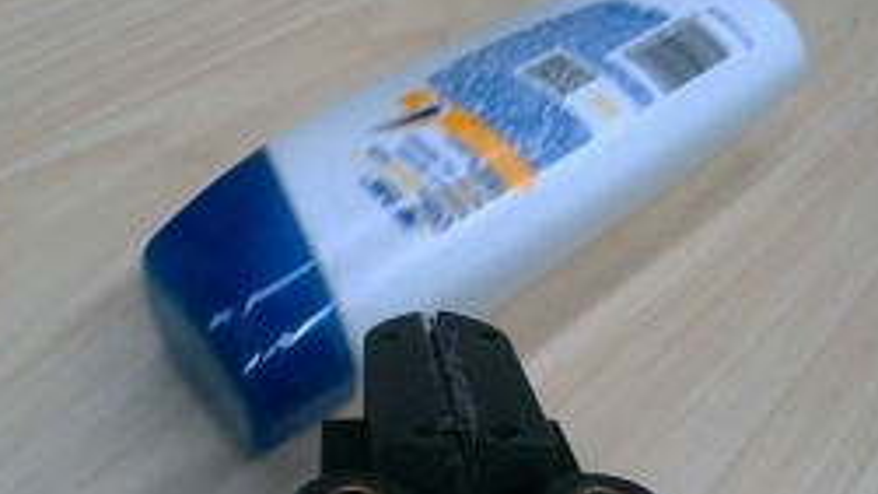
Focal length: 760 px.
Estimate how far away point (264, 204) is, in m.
0.134
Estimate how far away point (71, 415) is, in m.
0.152
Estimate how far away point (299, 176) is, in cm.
13.7
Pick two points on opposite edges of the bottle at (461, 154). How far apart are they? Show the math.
Physical size: about 5.0 cm
Opposite edges: (406, 68), (538, 274)
Size in pixels = sqrt((538 - 406)^2 + (274 - 68)^2) = 245 px
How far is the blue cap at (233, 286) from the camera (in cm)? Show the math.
Physical size: about 4.5 cm
Opposite edges: (194, 200), (300, 429)
Size in pixels = sqrt((300 - 194)^2 + (429 - 200)^2) = 252 px
Depth = focal length * physical size / size in pixels = 760 * 4.5 / 252 = 13.6 cm
